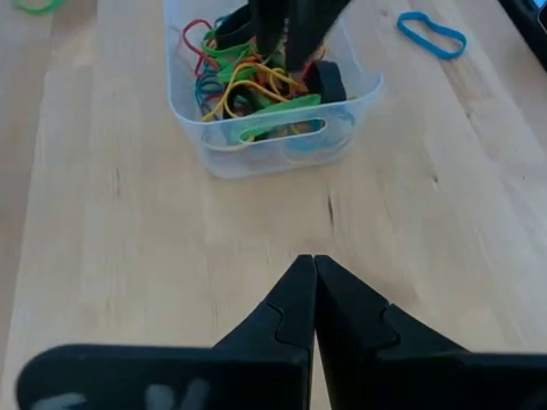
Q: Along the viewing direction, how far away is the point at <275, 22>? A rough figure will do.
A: roughly 24 centimetres
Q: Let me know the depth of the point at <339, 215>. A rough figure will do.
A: roughly 28 centimetres
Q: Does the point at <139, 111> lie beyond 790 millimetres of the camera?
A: no
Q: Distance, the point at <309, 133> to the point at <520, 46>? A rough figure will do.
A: roughly 26 centimetres
